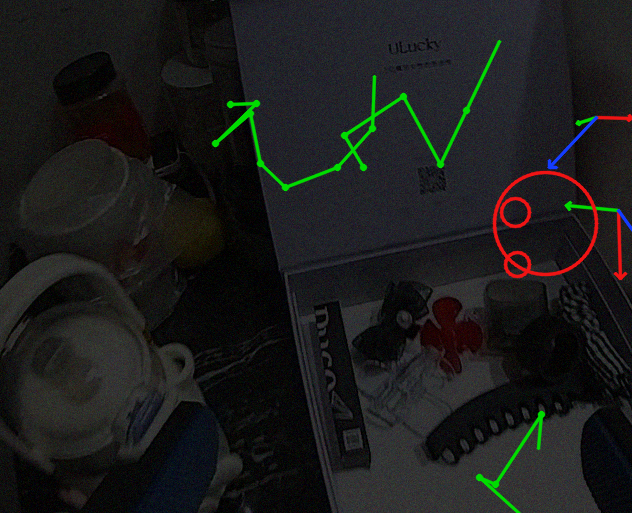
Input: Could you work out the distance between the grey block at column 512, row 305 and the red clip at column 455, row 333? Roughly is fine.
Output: Approximately 2 inches
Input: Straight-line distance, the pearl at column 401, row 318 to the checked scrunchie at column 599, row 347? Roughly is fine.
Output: Approximately 5 inches
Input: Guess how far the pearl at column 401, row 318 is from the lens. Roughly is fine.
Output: Approximately 15 inches
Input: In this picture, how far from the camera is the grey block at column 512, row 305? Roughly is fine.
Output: Approximately 15 inches
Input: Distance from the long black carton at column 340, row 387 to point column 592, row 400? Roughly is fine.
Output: Approximately 7 inches
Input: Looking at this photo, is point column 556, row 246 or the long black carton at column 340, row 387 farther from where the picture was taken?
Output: Point column 556, row 246
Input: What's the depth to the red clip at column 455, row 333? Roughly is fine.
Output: Approximately 15 inches
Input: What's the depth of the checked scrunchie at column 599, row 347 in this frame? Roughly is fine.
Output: Approximately 13 inches
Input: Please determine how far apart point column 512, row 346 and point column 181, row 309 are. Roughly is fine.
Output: Approximately 10 inches
